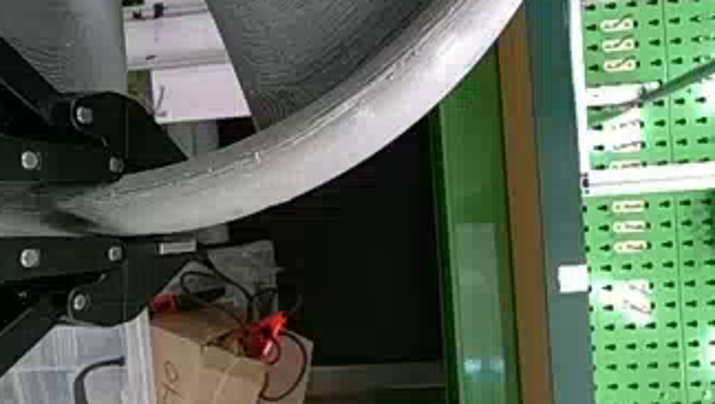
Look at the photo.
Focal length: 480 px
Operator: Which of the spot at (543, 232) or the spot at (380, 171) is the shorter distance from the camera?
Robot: the spot at (543, 232)
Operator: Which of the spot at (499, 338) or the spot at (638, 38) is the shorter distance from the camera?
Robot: the spot at (499, 338)
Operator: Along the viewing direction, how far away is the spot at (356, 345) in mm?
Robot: 1301 millimeters
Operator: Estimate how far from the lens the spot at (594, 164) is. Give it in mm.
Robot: 1151 millimeters
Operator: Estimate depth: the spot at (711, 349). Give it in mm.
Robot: 1113 millimeters
